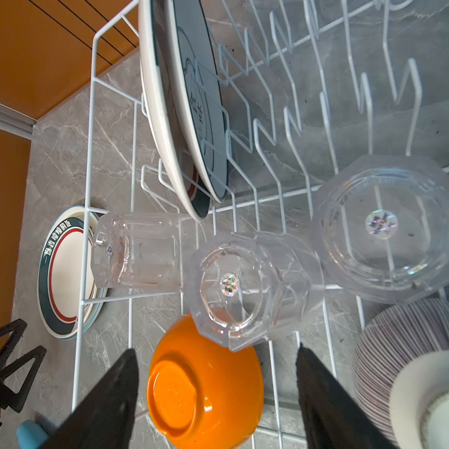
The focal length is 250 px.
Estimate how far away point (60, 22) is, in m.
0.437
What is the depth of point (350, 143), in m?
0.238
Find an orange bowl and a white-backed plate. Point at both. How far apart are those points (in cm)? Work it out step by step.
Orange bowl: pixel (204, 381), depth ≈ 19.8 cm
White-backed plate: pixel (443, 371), depth ≈ 12.8 cm
Gap in the image plane ≈ 13.4 cm
Depth gap = 19.8 − 12.8 = 7.0 cm
Straight-line distance = √(gap in the image plane² + depth gap²) = √(13.4² + 7.0²) = 15.1 cm
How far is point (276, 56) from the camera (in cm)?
29.4
